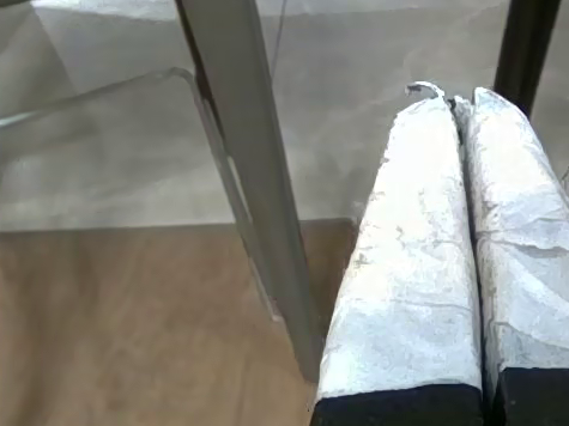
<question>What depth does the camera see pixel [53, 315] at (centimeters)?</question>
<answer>101.9</answer>
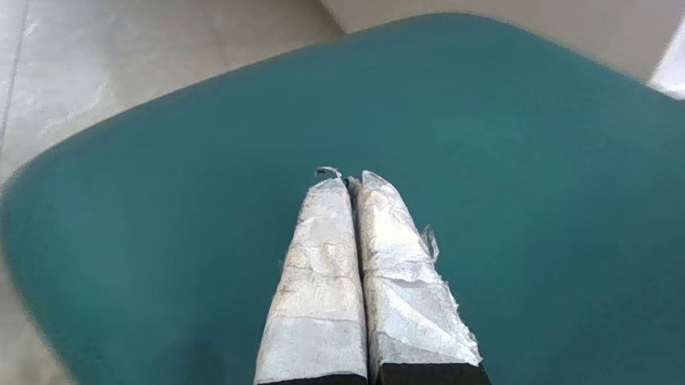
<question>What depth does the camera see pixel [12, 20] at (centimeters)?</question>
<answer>167.6</answer>
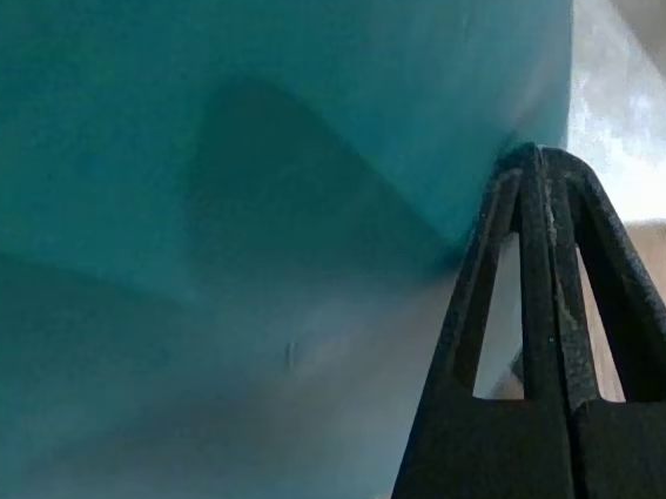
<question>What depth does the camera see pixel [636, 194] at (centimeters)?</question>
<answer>84.8</answer>
